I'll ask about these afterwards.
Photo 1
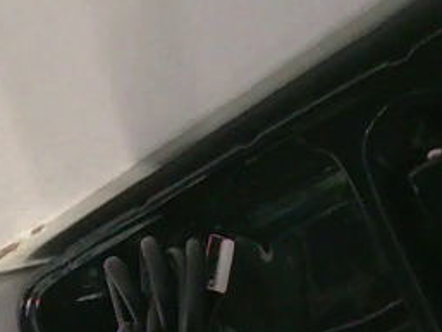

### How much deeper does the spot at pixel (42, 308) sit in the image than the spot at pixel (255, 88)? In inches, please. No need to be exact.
It's 2 inches deeper.

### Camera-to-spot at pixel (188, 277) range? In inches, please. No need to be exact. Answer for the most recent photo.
6 inches or so.

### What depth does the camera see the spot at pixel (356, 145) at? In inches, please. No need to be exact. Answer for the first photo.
It's roughly 6 inches from the lens.

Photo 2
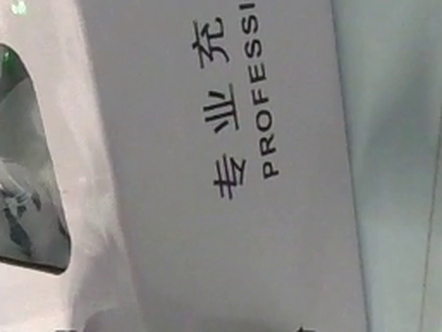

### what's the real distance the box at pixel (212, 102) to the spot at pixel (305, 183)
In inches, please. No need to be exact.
That's roughly 1 inch.

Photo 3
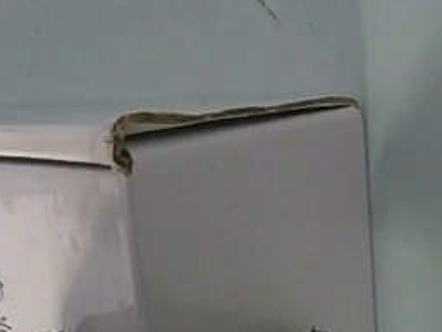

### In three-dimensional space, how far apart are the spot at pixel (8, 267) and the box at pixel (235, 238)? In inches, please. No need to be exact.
2 inches or so.

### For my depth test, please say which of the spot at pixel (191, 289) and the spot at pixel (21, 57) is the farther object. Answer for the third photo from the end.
It's the spot at pixel (21, 57).

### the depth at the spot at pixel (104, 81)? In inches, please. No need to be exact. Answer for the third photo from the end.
About 7 inches.

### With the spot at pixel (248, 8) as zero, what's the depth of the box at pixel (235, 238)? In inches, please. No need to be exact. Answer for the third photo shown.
Something like -2 inches.

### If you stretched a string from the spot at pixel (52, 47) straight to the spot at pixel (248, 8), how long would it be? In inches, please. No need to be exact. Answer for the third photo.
4 inches or so.

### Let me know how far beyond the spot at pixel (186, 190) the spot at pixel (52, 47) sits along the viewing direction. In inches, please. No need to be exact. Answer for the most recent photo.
It's 5 inches farther away.

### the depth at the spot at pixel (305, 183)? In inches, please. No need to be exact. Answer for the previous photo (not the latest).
Roughly 6 inches.

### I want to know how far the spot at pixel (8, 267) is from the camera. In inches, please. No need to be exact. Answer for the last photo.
Roughly 6 inches.

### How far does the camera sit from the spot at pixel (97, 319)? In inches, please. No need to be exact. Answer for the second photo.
Roughly 5 inches.

